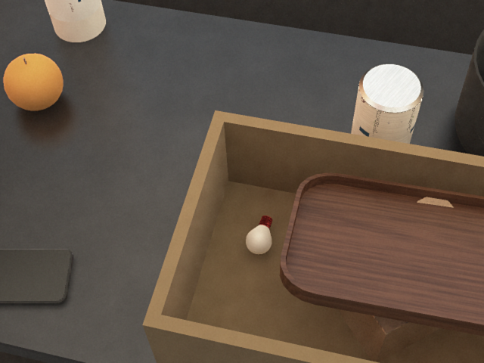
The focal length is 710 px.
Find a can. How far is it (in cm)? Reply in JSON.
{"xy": [387, 103], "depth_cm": 80.1}
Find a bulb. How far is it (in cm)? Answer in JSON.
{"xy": [260, 237], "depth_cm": 79.8}
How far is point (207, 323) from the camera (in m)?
0.774
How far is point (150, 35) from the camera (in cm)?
102.5
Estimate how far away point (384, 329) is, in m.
0.674
